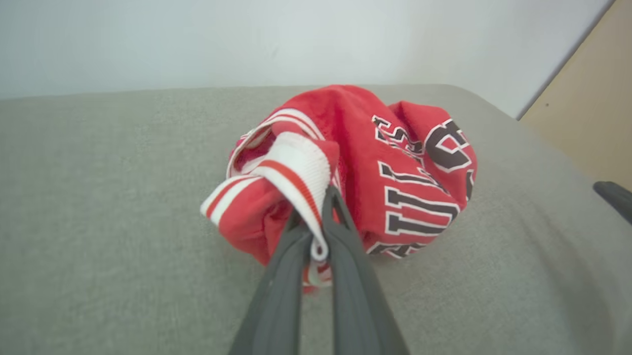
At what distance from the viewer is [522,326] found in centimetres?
20.2

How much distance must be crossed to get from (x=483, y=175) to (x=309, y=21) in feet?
1.423

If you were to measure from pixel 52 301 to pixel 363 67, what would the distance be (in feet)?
2.191

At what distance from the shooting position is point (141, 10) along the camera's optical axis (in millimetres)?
377

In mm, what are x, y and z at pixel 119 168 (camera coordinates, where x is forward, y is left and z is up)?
(210, 174, 8)

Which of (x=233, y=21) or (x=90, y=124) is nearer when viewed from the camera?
(x=90, y=124)

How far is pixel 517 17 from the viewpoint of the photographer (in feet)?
2.381

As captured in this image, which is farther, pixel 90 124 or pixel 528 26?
pixel 528 26

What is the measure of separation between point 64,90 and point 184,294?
0.473 m

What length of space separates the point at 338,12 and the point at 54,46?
19.67 inches

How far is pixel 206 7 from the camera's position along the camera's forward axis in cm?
41.4

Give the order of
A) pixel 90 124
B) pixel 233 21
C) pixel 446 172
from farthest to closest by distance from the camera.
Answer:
pixel 233 21, pixel 90 124, pixel 446 172

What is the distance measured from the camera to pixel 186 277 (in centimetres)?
16.1

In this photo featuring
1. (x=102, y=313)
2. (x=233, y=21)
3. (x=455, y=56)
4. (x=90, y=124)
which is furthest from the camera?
(x=455, y=56)

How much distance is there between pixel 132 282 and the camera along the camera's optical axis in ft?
0.493

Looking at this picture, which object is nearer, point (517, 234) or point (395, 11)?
point (517, 234)

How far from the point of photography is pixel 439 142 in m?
0.205

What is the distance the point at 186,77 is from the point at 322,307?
0.486 m

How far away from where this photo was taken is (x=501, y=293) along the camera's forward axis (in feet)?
0.723

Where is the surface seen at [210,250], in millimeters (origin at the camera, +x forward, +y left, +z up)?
(178, 78, -54)

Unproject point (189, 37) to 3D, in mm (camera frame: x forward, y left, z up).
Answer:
(430, 223, 249)

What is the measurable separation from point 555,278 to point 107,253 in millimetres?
418

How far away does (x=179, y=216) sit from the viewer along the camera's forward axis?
0.190m
